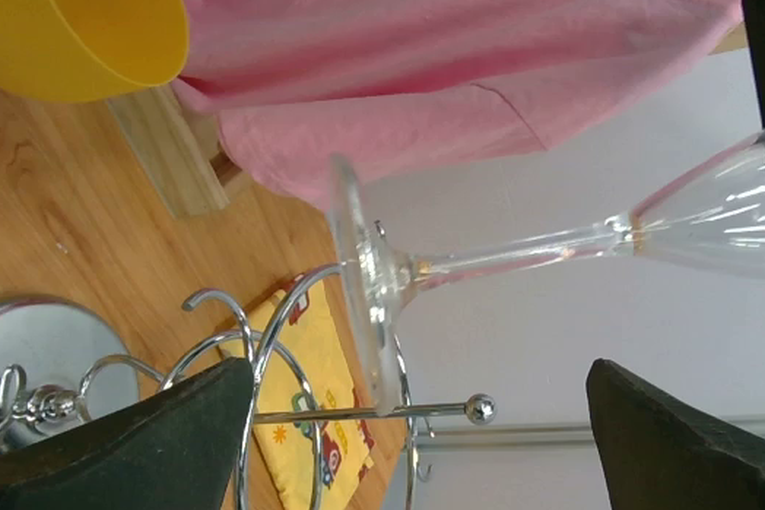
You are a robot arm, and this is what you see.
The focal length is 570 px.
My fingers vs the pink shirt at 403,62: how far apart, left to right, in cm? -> 2.1 cm left or so.
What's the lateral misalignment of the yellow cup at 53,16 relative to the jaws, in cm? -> From here, 15.4 cm left.
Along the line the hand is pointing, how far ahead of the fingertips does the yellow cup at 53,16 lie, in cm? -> 15.6 cm forward.
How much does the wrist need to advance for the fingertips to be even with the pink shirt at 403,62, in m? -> Roughly 0.299 m.
